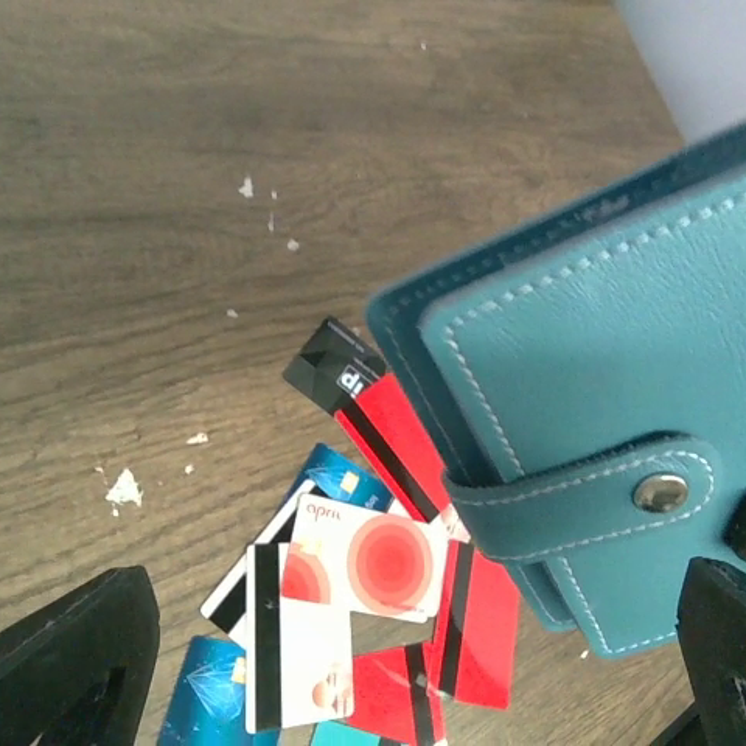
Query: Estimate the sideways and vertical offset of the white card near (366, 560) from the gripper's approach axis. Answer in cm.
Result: To center the white card near (366, 560) on the tool axis, the gripper moves 2.8 cm to the left and 15.9 cm down.
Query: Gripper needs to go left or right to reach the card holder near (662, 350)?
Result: Confirmed: right.
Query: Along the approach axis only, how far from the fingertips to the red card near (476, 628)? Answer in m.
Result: Approx. 0.187 m.
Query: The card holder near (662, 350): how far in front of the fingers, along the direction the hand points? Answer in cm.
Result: 1.9 cm more.
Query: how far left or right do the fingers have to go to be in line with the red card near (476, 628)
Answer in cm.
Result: Roughly 3.5 cm to the right.
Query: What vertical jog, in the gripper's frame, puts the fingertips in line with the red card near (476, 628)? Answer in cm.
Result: The TCP, moving up or down in the end effector's frame to center on the red card near (476, 628), needs to go 20.8 cm down.
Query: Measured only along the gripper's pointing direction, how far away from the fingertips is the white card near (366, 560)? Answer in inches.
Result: Estimated 7.4 in.
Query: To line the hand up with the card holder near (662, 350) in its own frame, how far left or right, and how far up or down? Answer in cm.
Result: Move the gripper 3.9 cm to the right and 3.4 cm up.
